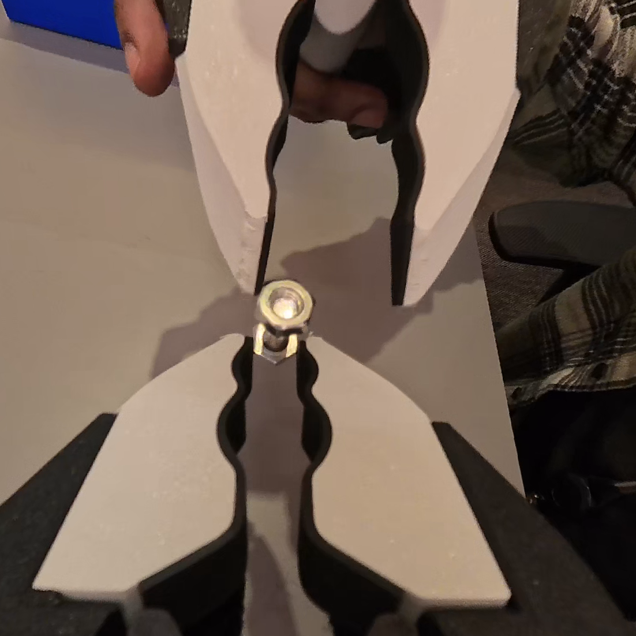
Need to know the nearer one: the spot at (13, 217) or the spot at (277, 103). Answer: the spot at (277, 103)
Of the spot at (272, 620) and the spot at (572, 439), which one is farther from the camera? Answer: the spot at (572, 439)
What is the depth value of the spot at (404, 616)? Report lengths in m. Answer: 0.059 m
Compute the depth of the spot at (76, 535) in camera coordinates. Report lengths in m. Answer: 0.063 m
